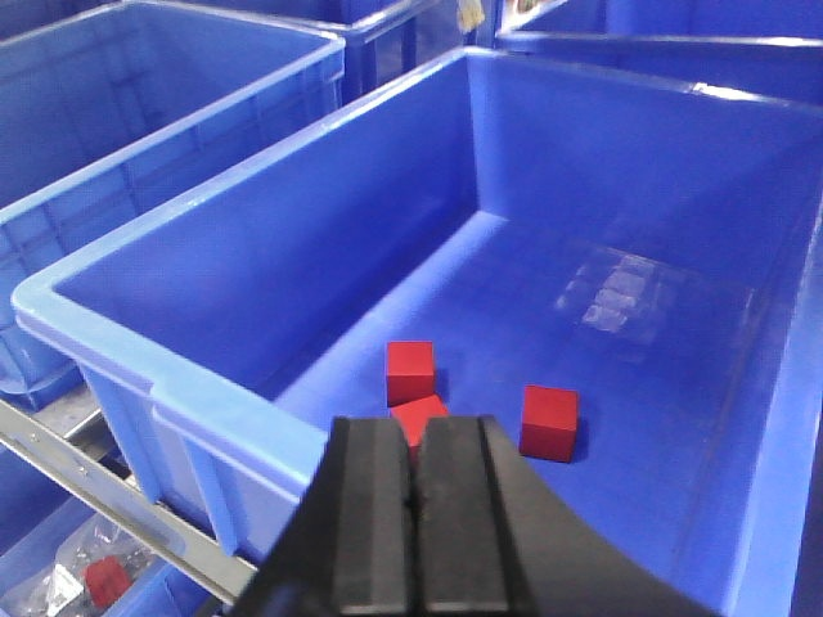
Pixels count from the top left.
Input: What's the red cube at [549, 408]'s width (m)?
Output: Around 0.036m.
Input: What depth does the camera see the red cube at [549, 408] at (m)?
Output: Around 0.428m.
